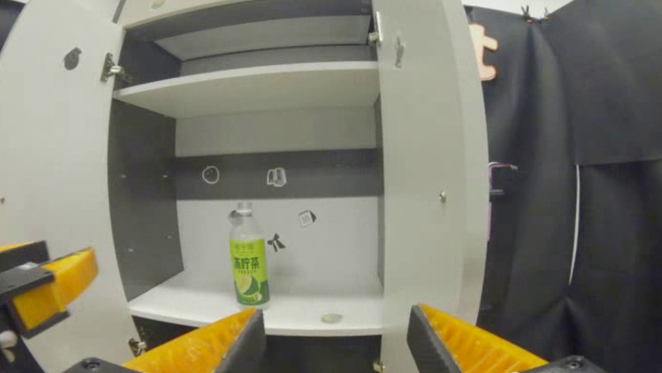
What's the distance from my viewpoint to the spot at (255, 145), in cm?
Depth: 69 cm.
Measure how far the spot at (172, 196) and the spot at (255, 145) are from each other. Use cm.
Best guess: 24 cm.
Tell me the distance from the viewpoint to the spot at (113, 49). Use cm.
About 38 cm.
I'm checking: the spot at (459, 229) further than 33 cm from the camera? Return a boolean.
False
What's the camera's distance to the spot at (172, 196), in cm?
Its depth is about 65 cm.
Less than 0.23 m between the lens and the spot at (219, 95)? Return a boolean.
False
